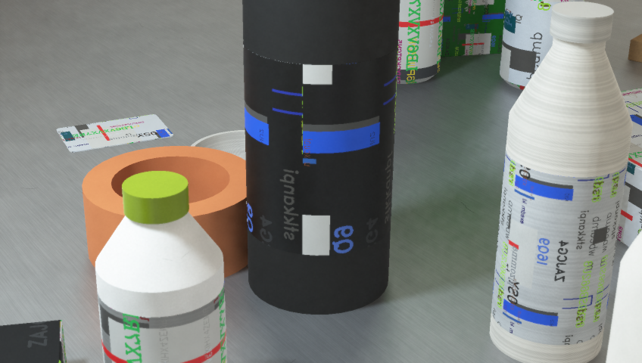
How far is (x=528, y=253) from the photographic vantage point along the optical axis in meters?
0.56

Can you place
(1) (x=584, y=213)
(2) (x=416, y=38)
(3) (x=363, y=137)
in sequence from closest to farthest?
(1) (x=584, y=213) → (3) (x=363, y=137) → (2) (x=416, y=38)

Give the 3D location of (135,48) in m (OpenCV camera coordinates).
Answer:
(-0.191, -0.137, 1.095)

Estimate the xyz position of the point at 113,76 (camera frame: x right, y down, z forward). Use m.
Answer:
(-0.198, -0.101, 1.015)

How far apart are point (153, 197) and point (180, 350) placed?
0.07 meters

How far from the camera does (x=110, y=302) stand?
48.9 centimetres

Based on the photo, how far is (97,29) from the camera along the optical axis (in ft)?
3.79

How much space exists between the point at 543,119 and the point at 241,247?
0.23 m

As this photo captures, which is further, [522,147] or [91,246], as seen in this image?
[91,246]

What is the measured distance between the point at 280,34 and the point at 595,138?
6.74 inches

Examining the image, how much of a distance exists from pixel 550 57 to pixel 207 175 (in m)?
0.27

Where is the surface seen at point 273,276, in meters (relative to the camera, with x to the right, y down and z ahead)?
(-0.028, 0.056, 0.631)

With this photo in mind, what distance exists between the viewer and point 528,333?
0.58 metres

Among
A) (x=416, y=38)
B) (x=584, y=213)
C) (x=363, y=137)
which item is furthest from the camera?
(x=416, y=38)

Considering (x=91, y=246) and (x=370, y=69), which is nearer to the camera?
(x=370, y=69)

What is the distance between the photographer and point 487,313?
635 mm

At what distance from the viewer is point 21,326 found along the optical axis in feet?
1.85

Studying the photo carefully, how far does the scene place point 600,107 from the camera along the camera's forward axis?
0.53 m

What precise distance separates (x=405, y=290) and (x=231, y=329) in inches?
4.48

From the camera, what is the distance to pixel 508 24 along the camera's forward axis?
3.209 ft

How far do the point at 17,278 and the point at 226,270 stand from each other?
130 millimetres

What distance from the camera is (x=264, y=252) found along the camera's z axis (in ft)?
2.06
